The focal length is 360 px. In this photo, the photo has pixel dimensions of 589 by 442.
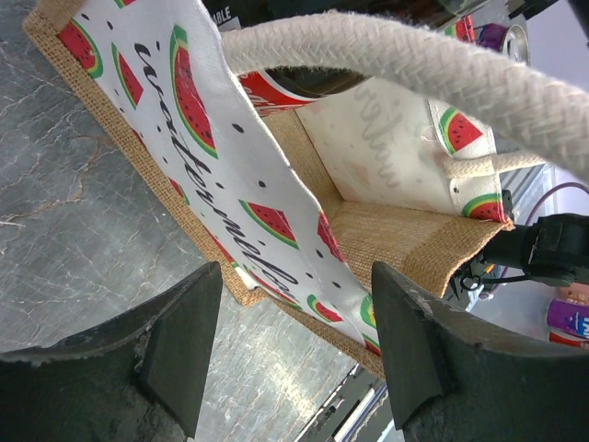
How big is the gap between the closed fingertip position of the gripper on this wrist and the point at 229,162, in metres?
0.050

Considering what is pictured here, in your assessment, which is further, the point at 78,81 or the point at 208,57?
the point at 78,81

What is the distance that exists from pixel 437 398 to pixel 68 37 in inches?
8.87

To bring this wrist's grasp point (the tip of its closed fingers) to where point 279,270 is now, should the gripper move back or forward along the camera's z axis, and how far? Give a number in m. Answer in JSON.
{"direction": "forward", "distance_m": 0.037}

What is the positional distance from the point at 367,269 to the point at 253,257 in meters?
0.073

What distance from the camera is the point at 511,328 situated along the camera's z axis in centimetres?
66.3

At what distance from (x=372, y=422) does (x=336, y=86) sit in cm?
41.4

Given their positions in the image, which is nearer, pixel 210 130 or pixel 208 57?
pixel 208 57

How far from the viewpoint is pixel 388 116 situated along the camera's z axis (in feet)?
0.739

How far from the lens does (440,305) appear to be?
96 millimetres

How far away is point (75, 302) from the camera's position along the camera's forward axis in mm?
211

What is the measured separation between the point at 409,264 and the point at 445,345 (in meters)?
0.142

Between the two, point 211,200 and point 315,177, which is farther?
point 315,177

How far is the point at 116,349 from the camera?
66 millimetres

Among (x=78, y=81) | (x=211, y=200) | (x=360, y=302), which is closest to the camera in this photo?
(x=360, y=302)

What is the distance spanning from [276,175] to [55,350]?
0.260 ft

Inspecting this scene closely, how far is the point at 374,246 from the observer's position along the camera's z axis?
0.764 feet

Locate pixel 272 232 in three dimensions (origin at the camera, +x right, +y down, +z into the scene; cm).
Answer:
(-1.2, 0.5, 16.0)

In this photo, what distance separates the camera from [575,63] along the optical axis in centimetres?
59.8

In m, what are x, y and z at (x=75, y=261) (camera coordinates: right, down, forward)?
(-0.132, 0.024, 0.209)

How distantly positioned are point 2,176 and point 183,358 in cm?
16.0

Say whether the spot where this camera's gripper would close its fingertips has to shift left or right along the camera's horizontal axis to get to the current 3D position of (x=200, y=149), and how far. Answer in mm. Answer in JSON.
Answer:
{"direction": "left", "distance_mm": 37}

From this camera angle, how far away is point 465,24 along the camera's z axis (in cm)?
16.6

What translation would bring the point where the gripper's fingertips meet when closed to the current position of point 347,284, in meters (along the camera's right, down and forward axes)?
(0.022, 0.007, 0.000)

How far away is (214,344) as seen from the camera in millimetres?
274

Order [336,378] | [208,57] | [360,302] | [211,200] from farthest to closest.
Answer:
[336,378], [211,200], [360,302], [208,57]

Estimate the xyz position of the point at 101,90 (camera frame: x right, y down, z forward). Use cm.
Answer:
(-11.3, -7.4, 20.2)
